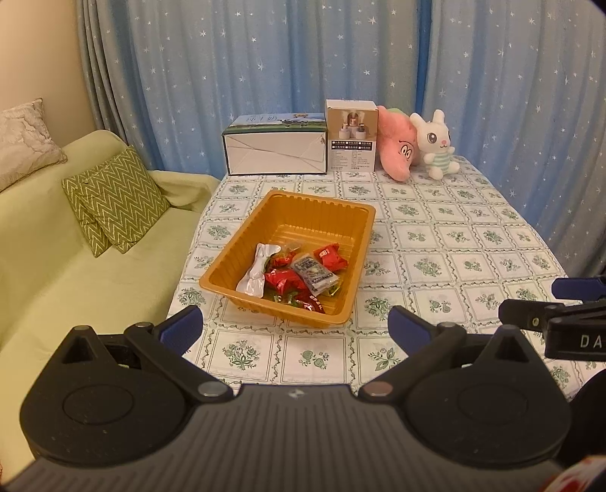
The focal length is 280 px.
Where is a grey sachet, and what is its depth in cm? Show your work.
Location: (313, 273)
Edge pixels: (303, 281), (322, 265)
Size in pixels = sqrt((322 - 303)^2 + (281 - 265)^2) = 25 px
Real size ≈ 4.0 cm
Distance from the camera = focal length * real size / size in pixels = 280 * 4.0 / 25 = 44.8 cm
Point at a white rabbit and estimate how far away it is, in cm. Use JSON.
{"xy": [436, 144], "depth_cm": 66.8}
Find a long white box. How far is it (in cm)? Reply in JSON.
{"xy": [275, 155], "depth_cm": 73.0}
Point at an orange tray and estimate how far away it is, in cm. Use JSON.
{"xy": [322, 212], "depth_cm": 54.9}
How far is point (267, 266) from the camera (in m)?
0.470
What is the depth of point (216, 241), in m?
0.554
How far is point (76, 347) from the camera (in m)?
0.069
